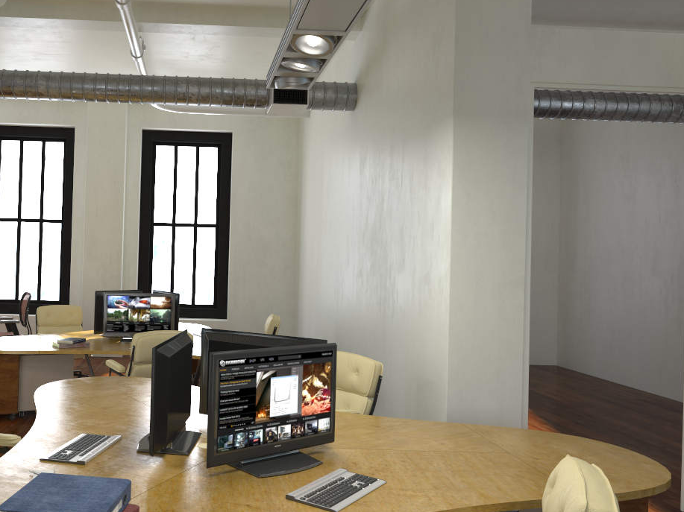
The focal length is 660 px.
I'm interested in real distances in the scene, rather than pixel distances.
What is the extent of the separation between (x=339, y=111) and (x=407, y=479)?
243 inches

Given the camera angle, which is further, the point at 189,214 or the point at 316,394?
the point at 189,214

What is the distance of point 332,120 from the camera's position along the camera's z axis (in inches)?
352

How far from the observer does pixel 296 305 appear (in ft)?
37.4

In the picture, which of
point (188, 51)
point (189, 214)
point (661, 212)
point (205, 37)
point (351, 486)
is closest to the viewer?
point (351, 486)

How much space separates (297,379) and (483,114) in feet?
8.65

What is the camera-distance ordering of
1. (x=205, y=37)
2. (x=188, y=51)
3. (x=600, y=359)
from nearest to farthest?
1. (x=205, y=37)
2. (x=188, y=51)
3. (x=600, y=359)

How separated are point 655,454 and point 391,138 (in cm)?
385

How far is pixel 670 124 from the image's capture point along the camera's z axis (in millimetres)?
10093

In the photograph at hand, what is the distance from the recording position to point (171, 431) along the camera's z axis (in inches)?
123

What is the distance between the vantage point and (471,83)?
4933 millimetres

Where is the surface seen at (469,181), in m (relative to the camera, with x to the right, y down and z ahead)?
(0.88, -0.53, 4.93)

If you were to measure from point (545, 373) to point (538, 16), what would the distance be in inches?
241

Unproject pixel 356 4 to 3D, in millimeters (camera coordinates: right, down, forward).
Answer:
(59, -1152, 3086)

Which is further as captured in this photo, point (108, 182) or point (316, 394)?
point (108, 182)

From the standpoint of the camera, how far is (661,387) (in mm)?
10121

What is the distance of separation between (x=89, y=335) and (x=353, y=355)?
3921mm

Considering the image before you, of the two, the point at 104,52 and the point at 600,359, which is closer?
the point at 104,52

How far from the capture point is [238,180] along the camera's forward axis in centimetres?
1141

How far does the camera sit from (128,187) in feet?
36.0

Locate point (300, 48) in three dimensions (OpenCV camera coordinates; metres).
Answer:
(-0.23, -1.14, 3.66)

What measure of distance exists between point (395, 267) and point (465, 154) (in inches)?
58.1

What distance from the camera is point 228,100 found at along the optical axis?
24.1ft
